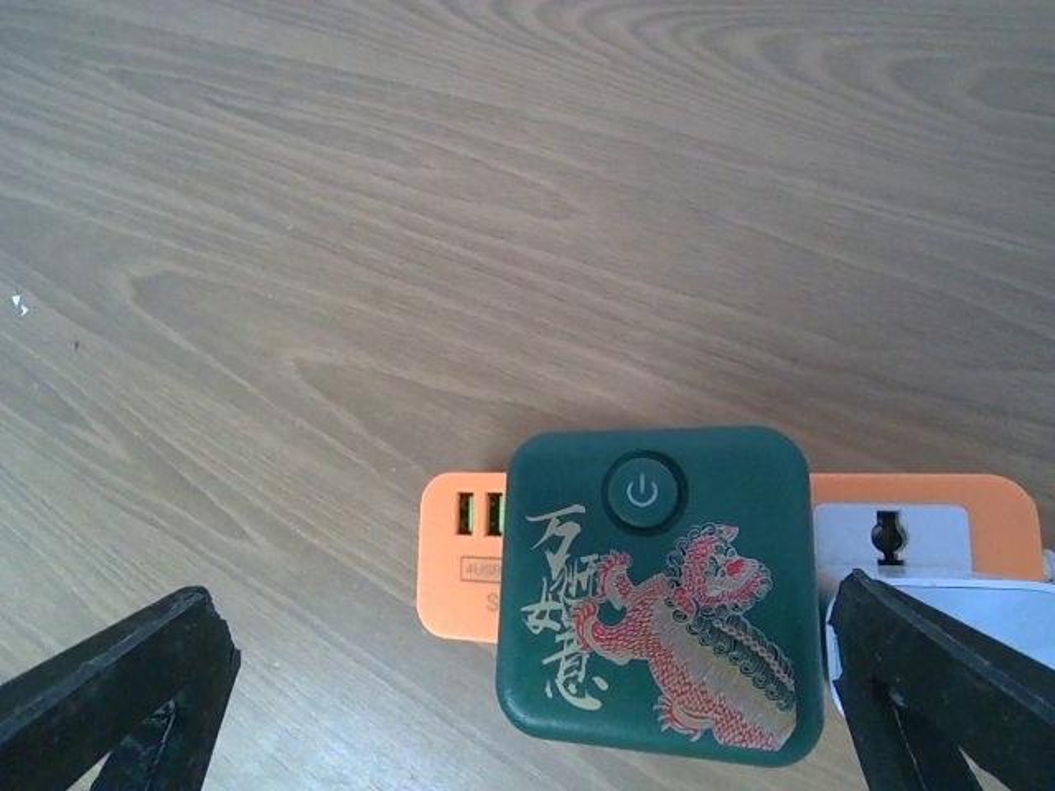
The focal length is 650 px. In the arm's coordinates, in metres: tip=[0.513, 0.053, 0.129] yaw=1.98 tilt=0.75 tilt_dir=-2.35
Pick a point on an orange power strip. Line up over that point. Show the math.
Orange power strip: at (464, 510)
Where the gripper would land: (573, 606)
Offset right in the picture ≈ -0.051 m
Offset up in the picture ≈ 0.021 m
Picture right, in the arm's axes = (cos(yaw), sin(yaw)) = (cos(1.98), sin(1.98)) = (-0.398, 0.917)
Picture up, in the arm's axes = (-sin(yaw), cos(yaw)) = (-0.917, -0.398)
Move = offset right × picture right + offset up × picture up = -0.051 × (-0.398, 0.917) + 0.021 × (-0.917, -0.398) = (0.001, -0.055) m
New position = tip + move = (0.513, 0.053) + (0.001, -0.055) = (0.514, -0.002) m
Distance to move = √(0.001² + (-0.055)²) = 0.055 m
Lined up already (within 0.02 m)? 0.055 ≥ 0.02, so no
